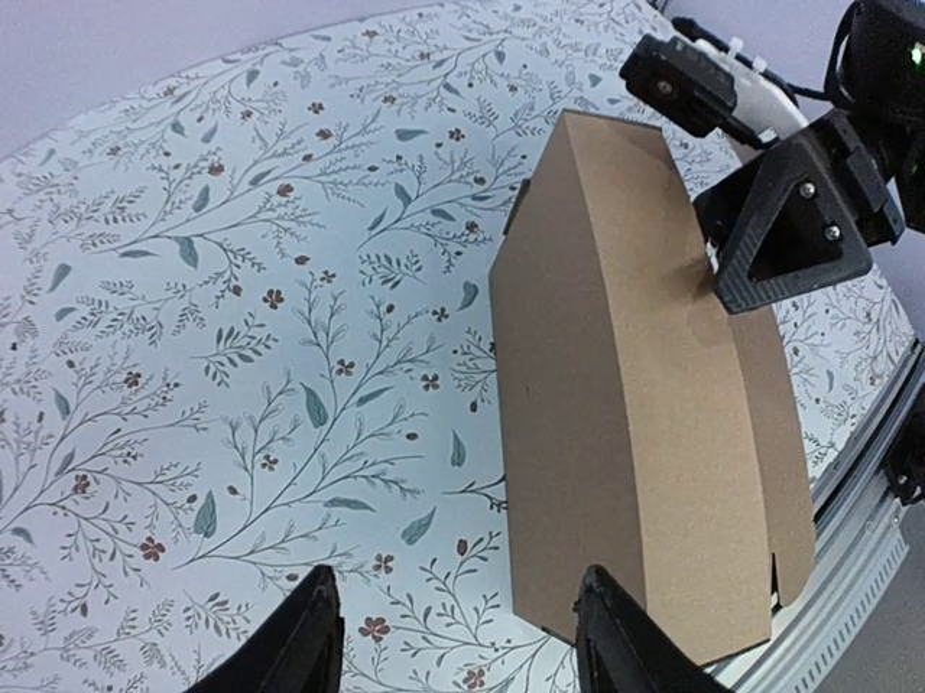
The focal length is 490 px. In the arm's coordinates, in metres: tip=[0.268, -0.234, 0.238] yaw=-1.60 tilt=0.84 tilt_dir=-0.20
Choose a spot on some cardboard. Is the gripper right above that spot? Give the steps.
Cardboard: pixel (656, 462)
Going straight down, the gripper lands at: (395, 550)
Offset right in the image ~ 0.086 m
Offset up in the image ~ 0.036 m
Image right, in the arm's axes = (cos(yaw), sin(yaw)) = (cos(-1.60), sin(-1.60)) = (-0.029, -1.000)
Image up, in the arm's axes = (-sin(yaw), cos(yaw)) = (1.000, -0.029)
Move = offset right * image right + offset up * image up = 0.086 * (-0.029, -1.000) + 0.036 * (1.000, -0.029) = (0.034, -0.087) m
Target = tip + move = (0.268, -0.234) + (0.034, -0.087) = (0.302, -0.321) m
Distance to move = sqrt(0.034**2 + (-0.087)**2) = 0.093 m
Lined up (within 0.02 m)? 0.093 >= 0.02, so no
